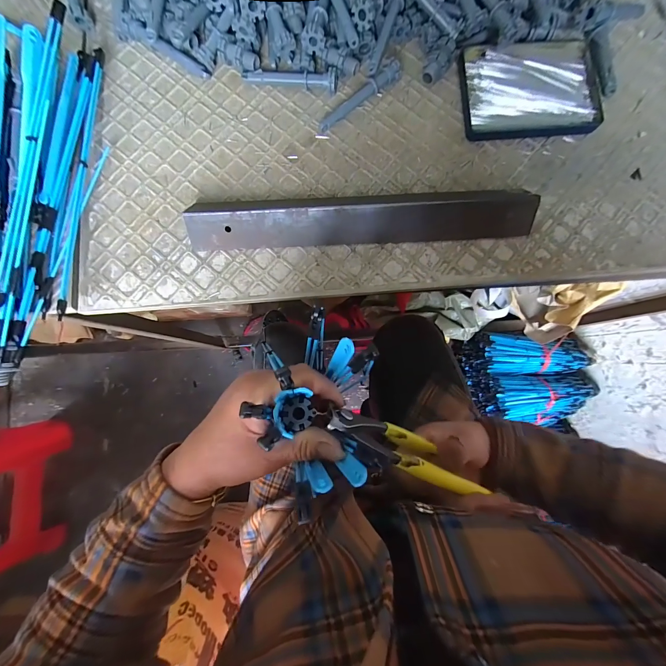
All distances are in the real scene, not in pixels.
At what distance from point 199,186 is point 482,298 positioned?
0.777 m

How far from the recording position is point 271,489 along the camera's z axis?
1.340 ft

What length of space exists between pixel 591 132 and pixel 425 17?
0.200m

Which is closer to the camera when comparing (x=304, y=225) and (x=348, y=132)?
(x=304, y=225)

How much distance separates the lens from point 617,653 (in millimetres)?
132

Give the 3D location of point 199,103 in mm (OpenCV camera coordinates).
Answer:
(-136, -234, 309)

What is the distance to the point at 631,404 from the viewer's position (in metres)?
0.765

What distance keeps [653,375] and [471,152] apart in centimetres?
78.4

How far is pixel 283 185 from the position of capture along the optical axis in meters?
0.299

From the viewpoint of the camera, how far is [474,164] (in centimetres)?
30.0

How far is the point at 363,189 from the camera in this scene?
298mm

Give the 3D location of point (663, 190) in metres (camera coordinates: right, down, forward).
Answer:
(0.321, -0.139, 0.295)

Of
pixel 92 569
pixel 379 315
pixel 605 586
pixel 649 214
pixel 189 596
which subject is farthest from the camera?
pixel 379 315

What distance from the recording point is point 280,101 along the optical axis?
0.309m

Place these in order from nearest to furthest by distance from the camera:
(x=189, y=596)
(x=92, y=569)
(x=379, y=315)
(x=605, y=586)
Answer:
(x=605, y=586), (x=92, y=569), (x=189, y=596), (x=379, y=315)

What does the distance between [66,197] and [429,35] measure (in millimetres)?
382

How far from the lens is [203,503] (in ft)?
0.719

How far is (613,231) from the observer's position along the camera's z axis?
0.291 meters

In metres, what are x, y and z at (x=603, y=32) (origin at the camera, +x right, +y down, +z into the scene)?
(0.266, -0.295, 0.298)

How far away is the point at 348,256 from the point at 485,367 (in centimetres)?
72.5

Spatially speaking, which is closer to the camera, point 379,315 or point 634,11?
point 634,11

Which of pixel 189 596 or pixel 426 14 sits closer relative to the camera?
pixel 426 14

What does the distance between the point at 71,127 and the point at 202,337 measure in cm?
60.5
